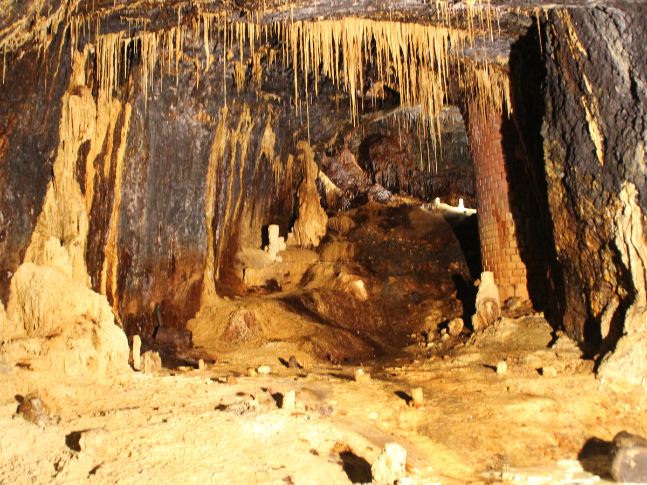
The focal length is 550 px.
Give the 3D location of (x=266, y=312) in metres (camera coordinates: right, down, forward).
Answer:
(-1.15, 1.39, 10.84)

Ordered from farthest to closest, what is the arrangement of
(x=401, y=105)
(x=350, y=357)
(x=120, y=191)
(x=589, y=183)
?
(x=401, y=105) > (x=350, y=357) > (x=120, y=191) > (x=589, y=183)

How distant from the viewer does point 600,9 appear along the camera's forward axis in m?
6.24

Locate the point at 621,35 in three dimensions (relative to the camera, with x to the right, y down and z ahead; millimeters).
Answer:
(3252, -2262, 6080)

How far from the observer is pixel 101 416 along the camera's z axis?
488cm

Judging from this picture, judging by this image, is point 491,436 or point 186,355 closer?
point 491,436

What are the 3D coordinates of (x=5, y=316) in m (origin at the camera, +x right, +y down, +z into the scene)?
(-3.40, 0.79, 5.72)

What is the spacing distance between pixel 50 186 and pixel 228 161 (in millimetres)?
5693

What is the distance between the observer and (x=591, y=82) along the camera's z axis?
6633 millimetres

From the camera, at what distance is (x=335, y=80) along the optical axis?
1214 centimetres

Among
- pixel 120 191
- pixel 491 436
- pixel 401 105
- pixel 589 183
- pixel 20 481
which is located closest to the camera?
pixel 20 481

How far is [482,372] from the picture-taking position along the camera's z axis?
7.09 metres

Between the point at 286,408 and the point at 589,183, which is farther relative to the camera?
the point at 589,183

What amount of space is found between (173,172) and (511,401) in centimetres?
714

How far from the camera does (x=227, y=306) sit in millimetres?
10985

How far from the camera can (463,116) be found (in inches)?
424

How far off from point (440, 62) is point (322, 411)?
5.57 m

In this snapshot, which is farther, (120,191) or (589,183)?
(120,191)

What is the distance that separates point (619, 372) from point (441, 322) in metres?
5.80

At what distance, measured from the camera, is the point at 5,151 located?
598 centimetres

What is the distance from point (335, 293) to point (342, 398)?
6636 mm

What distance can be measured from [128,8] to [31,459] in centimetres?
527

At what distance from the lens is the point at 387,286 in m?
14.1
